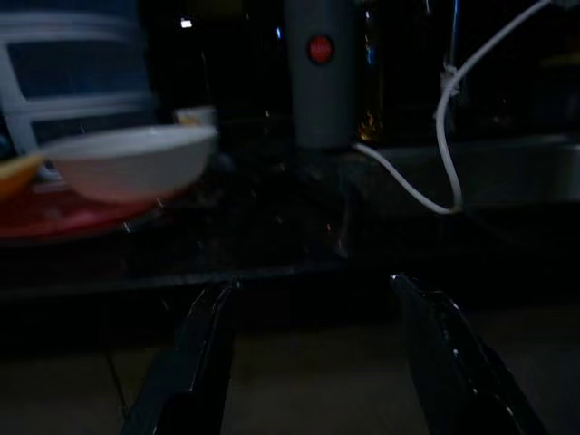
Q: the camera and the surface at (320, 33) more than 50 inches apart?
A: No.
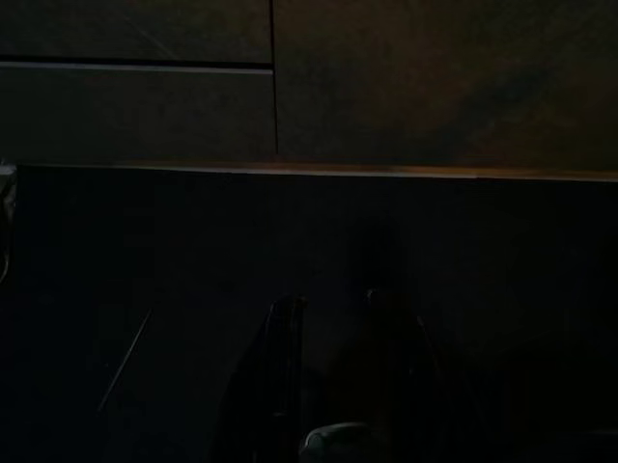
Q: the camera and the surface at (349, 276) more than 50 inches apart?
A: No.
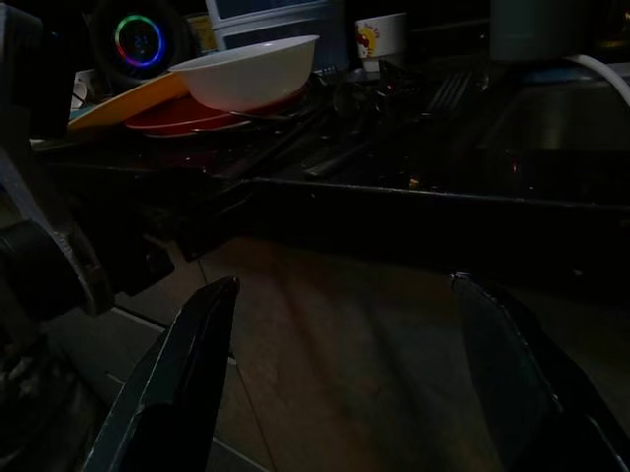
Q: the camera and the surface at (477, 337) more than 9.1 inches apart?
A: No.
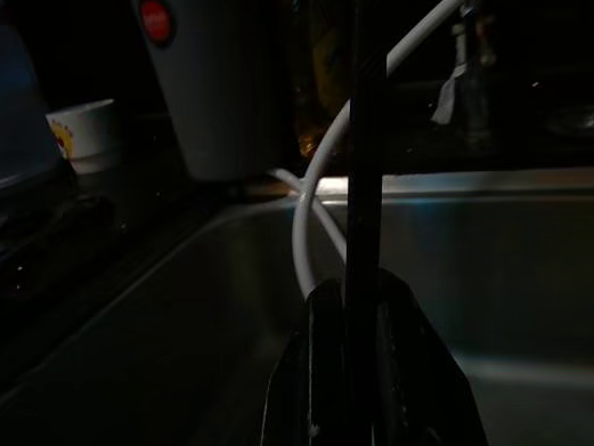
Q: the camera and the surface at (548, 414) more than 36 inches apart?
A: No.
